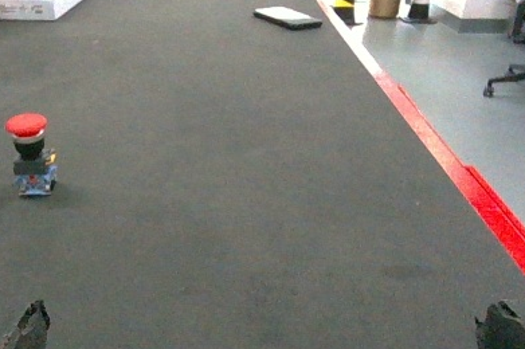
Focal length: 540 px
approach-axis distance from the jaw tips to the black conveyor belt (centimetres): 28.7
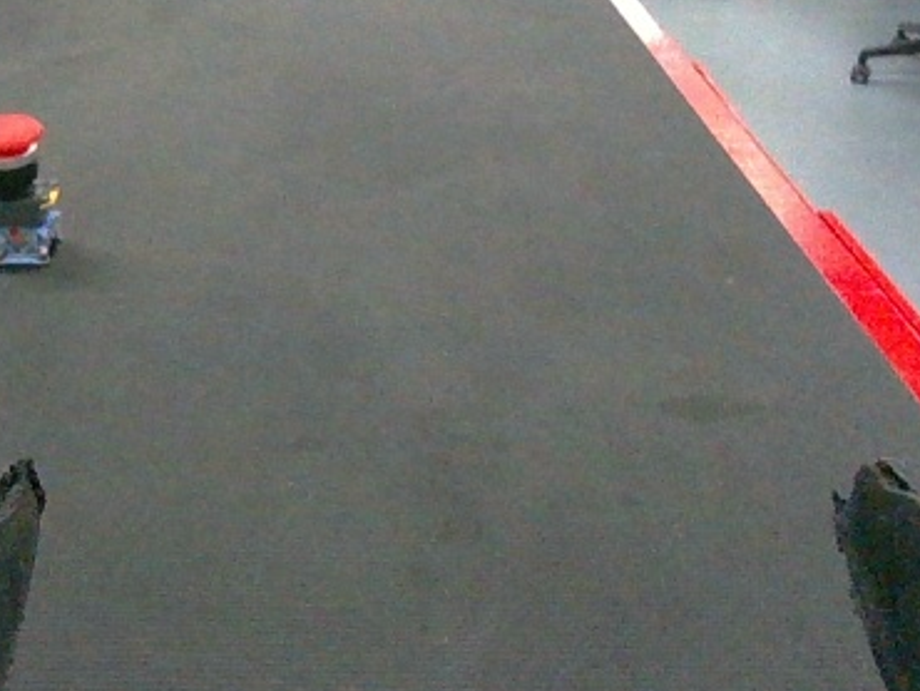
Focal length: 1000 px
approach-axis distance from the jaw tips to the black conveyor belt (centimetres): 29.0
